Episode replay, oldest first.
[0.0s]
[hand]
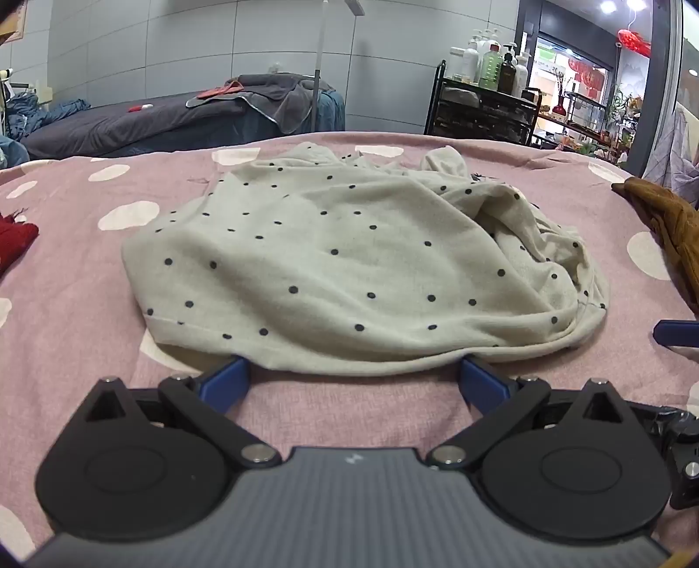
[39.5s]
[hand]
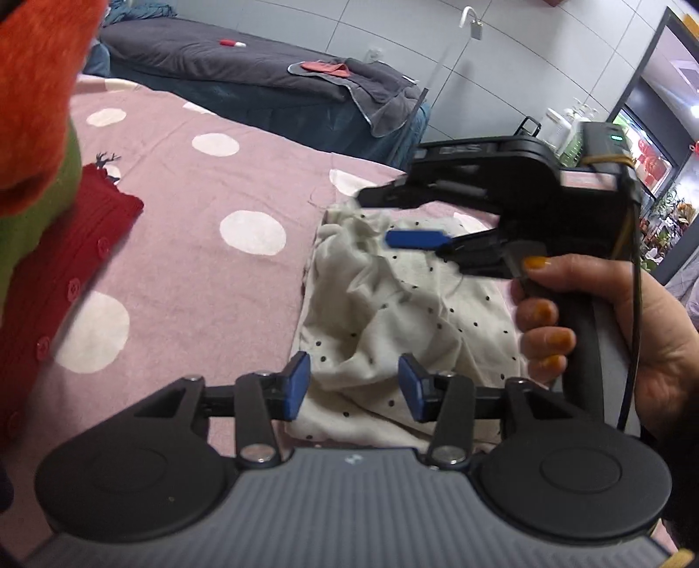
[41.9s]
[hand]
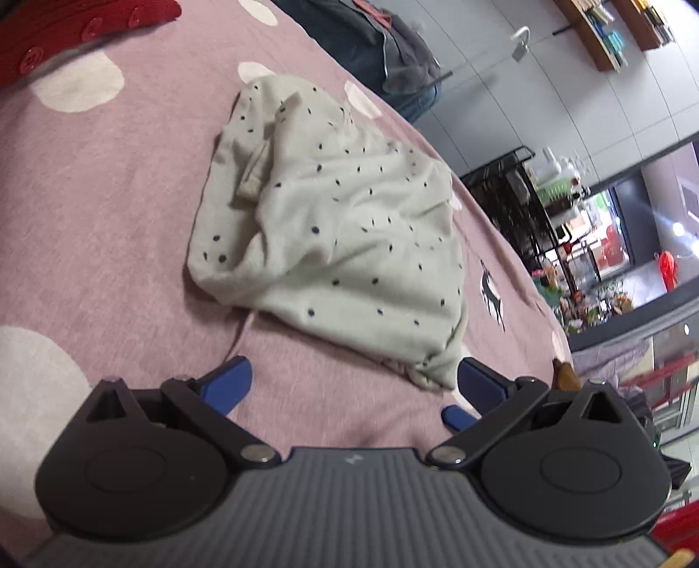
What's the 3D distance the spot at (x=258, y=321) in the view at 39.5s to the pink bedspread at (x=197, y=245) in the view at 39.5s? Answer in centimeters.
9.4 centimeters.
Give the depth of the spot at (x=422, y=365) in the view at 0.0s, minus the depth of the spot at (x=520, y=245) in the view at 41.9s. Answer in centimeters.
-95.8 centimeters.
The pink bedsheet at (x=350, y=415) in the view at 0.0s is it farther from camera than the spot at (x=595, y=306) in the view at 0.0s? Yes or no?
No.
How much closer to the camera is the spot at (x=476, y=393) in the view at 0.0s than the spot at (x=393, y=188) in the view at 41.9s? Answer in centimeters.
16.3 centimeters.
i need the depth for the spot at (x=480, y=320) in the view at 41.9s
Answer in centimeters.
37.5 centimeters.
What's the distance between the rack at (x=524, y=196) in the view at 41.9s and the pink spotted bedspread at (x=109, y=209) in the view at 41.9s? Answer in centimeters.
115.2 centimeters.
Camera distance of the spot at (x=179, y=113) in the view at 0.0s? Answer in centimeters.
75.6 centimeters.
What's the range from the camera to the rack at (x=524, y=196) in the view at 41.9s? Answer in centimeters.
99.4 centimeters.
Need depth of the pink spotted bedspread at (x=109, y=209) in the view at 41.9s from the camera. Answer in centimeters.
12.4 centimeters.
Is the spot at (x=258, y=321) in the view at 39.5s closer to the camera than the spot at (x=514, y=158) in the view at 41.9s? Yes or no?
Yes.
